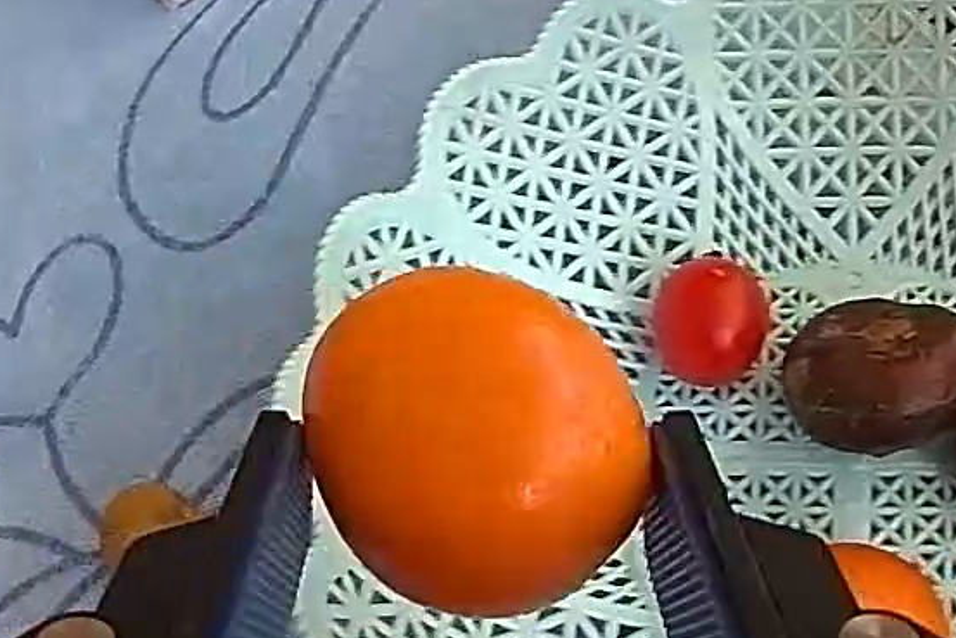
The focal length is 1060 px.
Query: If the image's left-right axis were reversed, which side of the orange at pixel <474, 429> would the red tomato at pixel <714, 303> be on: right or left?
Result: Left
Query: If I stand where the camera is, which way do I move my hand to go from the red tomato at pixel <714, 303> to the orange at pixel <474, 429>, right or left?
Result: Left
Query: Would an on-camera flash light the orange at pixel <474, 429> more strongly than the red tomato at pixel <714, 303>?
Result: Yes
